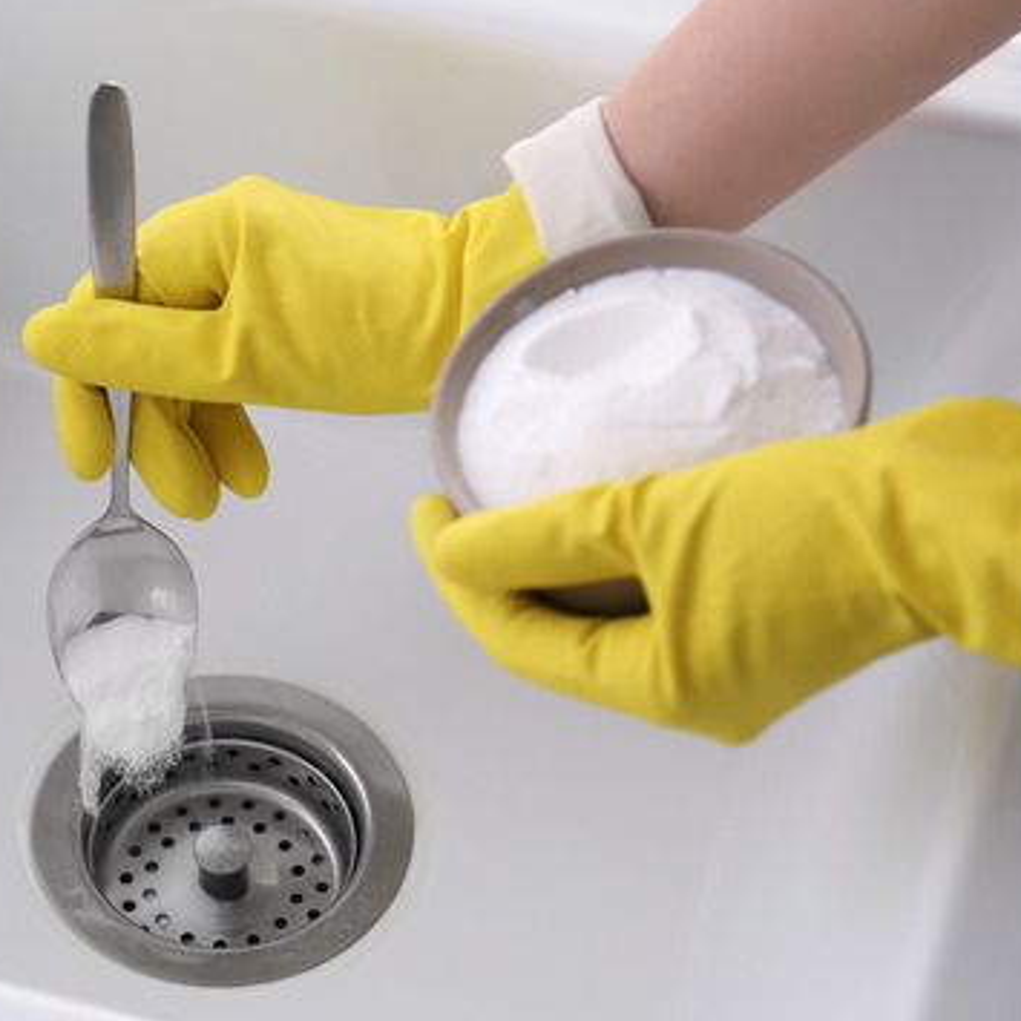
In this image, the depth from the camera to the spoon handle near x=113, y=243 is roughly 39.4 in.
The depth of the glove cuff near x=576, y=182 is 39.4 in.
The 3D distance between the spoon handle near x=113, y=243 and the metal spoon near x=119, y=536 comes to 5.1 in.
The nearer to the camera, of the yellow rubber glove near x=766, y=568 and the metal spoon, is the yellow rubber glove.
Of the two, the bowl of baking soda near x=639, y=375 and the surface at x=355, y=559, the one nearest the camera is the bowl of baking soda near x=639, y=375.
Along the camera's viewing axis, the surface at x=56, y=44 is 45.3 in out.
